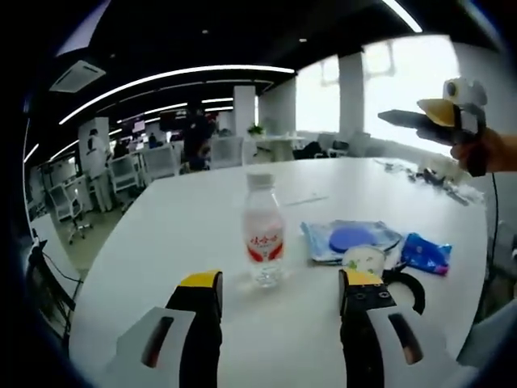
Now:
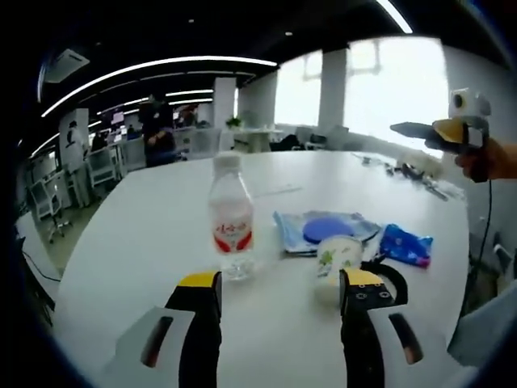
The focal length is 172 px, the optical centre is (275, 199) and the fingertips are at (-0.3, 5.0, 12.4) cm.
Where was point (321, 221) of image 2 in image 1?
[347, 230]
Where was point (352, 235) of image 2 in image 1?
[375, 244]
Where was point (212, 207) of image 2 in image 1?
[245, 219]
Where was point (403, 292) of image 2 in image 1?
[421, 299]
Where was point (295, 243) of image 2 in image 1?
[322, 252]
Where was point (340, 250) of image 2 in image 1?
[364, 259]
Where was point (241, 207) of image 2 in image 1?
[273, 220]
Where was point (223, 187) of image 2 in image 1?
[256, 202]
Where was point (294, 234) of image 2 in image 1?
[321, 244]
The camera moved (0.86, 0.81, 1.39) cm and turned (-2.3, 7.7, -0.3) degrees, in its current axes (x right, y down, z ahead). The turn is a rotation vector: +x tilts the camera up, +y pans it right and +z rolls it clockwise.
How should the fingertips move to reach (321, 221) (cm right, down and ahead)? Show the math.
Match in image 1: (347, 230)
Lens distortion: small
With the camera's turn undone = (347, 230) rotated by (2.3, -7.7, 0.3) degrees = (321, 222)
Parallax in y = 222 - 221 = 1 px, too small to triangulate
Depth by eye ≈ 36.3 cm
Right of the camera ≈ 10.2 cm
Down from the camera ≈ 4.7 cm
Offset = (right, down, depth) - fingertips = (10.2, 4.7, 36.3) - (-0.3, 5.0, 12.4) = (10.5, -0.3, 23.9) cm
Would the fingertips close on that exact spot? no
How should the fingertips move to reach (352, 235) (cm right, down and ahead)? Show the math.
Match in image 1: (375, 244)
Lens distortion: too large to triangulate
Depth by eye ≈ 32.7 cm
Right of the camera ≈ 16.2 cm
Down from the camera ≈ 7.5 cm
Offset = (right, down, depth) - fingertips = (16.2, 7.5, 32.7) - (-0.3, 5.0, 12.4) = (16.5, 2.5, 20.3) cm
Would the fingertips close on that exact spot? no
